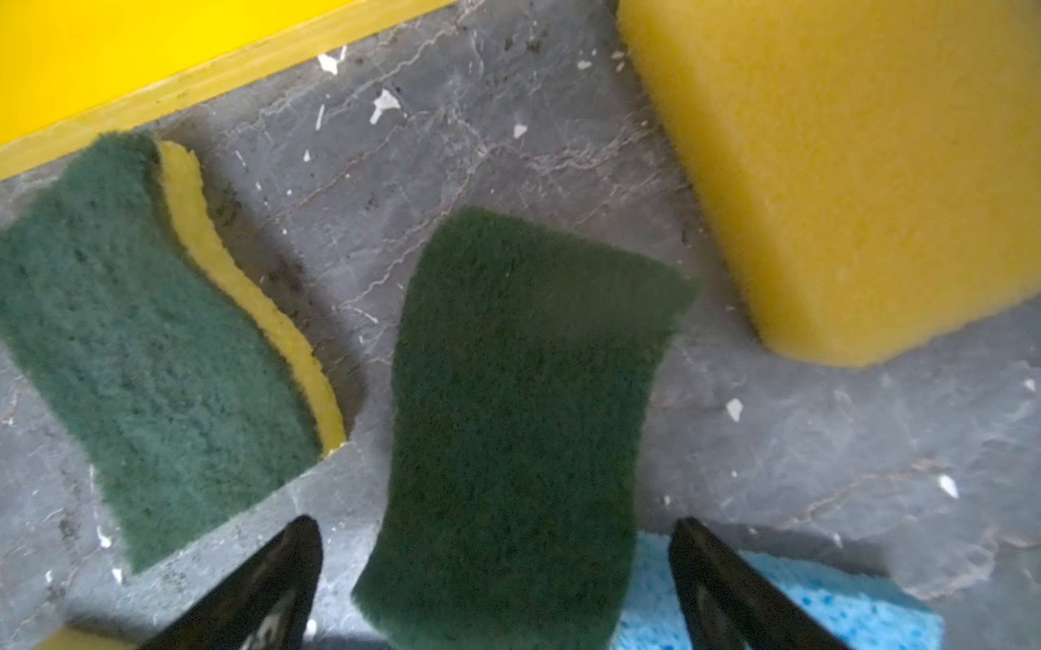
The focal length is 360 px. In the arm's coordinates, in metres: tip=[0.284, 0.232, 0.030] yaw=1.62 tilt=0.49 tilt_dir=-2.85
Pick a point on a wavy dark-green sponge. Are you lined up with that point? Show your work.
Wavy dark-green sponge: pixel (523, 394)
Where the gripper would land: (503, 533)
Gap right in the image ≈ 0.005 m
Gap up in the image ≈ 0.034 m
Image right, in the arm's axes = (cos(yaw), sin(yaw)) = (cos(1.62), sin(1.62)) = (-0.049, 0.999)
Image up, in the arm's axes = (-sin(yaw), cos(yaw)) = (-0.999, -0.049)
Move = gap right × image right + gap up × image up = 0.005 × (-0.049, 0.999) + 0.034 × (-0.999, -0.049) = (-0.034, 0.003) m
Target = tip + move = (0.284, 0.232) + (-0.034, 0.003) = (0.250, 0.235) m
Distance to move = √((-0.034)² + 0.003²) = 0.034 m
Lined up (within 0.02 m)? 0.034 ≥ 0.02, so no
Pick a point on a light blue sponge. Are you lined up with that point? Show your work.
Light blue sponge: pixel (879, 612)
Where the gripper would land: (503, 533)
Gap right in the image ≈ 0.095 m
Gap up in the image ≈ -0.017 m
Image right, in the arm's axes = (cos(yaw), sin(yaw)) = (cos(1.62), sin(1.62)) = (-0.049, 0.999)
Image up, in the arm's axes = (-sin(yaw), cos(yaw)) = (-0.999, -0.049)
Move = gap right × image right + gap up × image up = 0.095 × (-0.049, 0.999) + (-0.017) × (-0.999, -0.049) = (0.012, 0.096) m
Target = tip + move = (0.284, 0.232) + (0.012, 0.096) = (0.296, 0.328) m
Distance to move = √(0.012² + 0.096²) = 0.097 m
Lined up (within 0.02 m)? 0.097 ≥ 0.02, so no
